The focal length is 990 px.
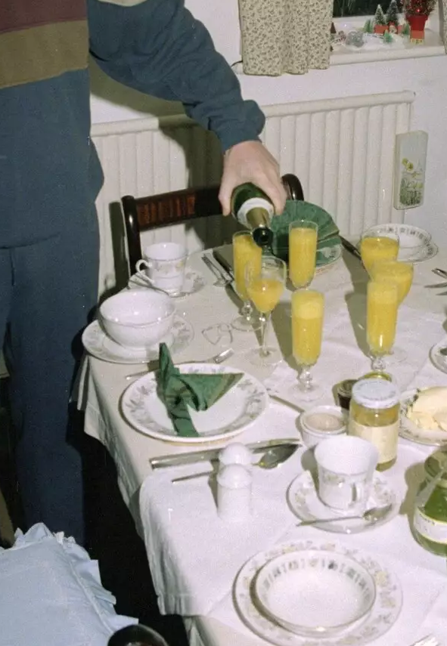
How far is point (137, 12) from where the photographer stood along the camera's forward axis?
2.11 metres

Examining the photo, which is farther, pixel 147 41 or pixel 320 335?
pixel 147 41

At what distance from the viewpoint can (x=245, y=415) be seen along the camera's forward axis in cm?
164

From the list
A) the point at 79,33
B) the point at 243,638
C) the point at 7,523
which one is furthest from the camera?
the point at 7,523

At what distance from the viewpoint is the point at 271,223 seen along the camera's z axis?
2.10 metres

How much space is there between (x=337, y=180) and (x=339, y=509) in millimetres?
1897

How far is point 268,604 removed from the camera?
127 centimetres

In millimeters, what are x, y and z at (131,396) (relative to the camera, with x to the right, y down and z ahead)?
(-156, 122, 1707)

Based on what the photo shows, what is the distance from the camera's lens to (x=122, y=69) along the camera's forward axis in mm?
2247

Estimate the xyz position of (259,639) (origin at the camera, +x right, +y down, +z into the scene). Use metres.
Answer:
(0.04, 0.38, 1.24)

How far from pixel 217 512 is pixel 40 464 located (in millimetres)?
886

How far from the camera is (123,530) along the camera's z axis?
257 cm

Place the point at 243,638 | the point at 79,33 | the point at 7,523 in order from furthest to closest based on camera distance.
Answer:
the point at 7,523
the point at 79,33
the point at 243,638

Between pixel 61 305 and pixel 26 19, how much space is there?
590 millimetres

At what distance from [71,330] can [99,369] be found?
345mm

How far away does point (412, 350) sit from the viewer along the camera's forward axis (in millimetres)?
1849

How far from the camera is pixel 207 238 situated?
3.12 m

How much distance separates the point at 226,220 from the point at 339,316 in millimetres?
1215

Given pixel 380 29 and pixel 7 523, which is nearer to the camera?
pixel 7 523

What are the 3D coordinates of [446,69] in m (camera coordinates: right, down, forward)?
(0.75, -0.85, 3.25)

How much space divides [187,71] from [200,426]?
3.03ft

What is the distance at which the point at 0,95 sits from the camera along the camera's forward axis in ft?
6.21

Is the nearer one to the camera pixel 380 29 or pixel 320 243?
pixel 320 243
